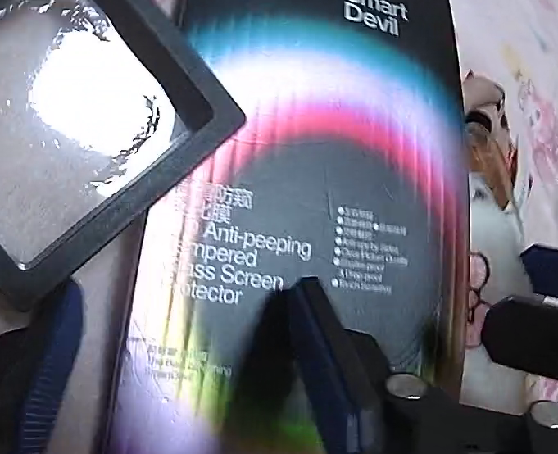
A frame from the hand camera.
From the surface at (447, 273), how far is the surface at (394, 200)? Tell me briefly. My estimate is 2.8 centimetres.
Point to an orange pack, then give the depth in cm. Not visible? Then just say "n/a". n/a
depth from camera for the surface at (438, 329)
Tell me briefly. It's 14.1 centimetres away.
Locate the square black frame case and estimate the distance from the camera (cm). Not visible? Then just say "n/a". (37, 111), 10.3 centimetres
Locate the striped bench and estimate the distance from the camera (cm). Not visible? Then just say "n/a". n/a
